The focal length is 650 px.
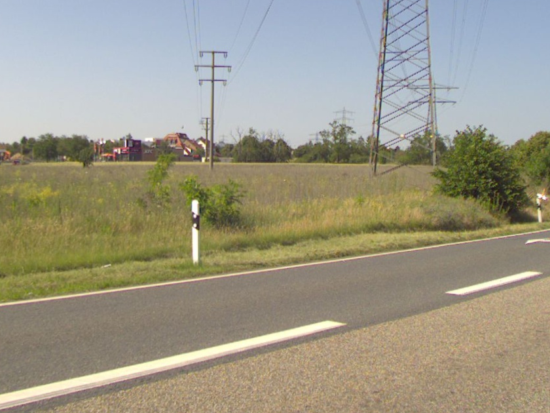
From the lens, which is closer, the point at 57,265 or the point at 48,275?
the point at 48,275

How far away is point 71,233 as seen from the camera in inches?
549

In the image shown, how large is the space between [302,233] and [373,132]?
50.2 metres

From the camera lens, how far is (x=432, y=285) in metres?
9.51

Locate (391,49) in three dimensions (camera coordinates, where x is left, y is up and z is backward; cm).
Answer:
(-1139, 1487, -6453)

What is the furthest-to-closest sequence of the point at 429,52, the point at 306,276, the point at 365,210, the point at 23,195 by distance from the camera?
the point at 429,52 > the point at 23,195 > the point at 365,210 > the point at 306,276

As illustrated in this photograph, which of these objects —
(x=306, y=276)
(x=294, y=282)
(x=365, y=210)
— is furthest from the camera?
(x=365, y=210)

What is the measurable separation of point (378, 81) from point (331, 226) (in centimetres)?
4998

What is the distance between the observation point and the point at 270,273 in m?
10.7

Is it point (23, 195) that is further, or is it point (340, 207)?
point (23, 195)

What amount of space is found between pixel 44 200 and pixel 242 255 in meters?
11.6

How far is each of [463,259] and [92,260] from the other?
275 inches

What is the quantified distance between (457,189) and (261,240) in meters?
17.8

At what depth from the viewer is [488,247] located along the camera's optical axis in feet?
50.9

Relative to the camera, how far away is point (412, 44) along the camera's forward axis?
211ft

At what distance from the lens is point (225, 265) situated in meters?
11.1

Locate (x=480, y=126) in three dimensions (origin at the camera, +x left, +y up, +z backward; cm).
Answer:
(-934, 354, -3054)

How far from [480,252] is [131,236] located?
24.9 feet

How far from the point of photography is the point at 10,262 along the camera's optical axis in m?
10.5

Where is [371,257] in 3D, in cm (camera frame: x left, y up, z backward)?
(-187, -96, -1302)

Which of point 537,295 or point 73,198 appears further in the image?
point 73,198

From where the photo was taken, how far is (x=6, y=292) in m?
8.47

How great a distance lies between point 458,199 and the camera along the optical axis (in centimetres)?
2818
